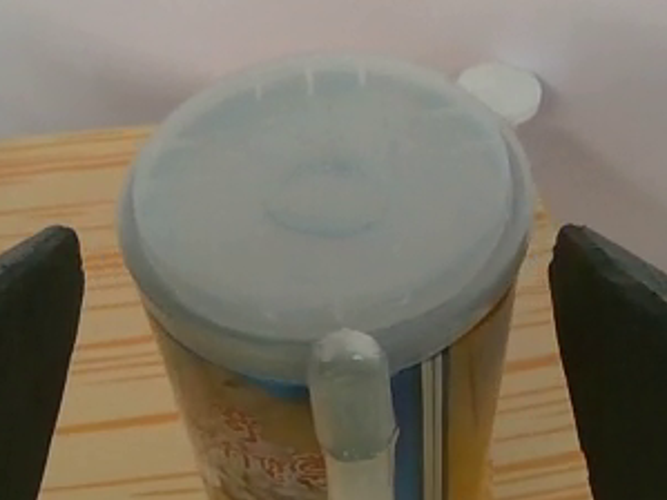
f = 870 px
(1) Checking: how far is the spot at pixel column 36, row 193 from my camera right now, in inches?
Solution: That's 13.3 in.
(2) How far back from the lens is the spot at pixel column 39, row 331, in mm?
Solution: 128 mm from the camera.
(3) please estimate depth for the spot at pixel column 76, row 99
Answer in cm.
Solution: About 60.9 cm from the camera.
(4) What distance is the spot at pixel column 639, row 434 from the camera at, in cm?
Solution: The spot at pixel column 639, row 434 sits about 11.2 cm away.
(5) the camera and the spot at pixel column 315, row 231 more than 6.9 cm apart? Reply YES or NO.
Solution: YES
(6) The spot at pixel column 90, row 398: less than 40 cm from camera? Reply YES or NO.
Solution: YES
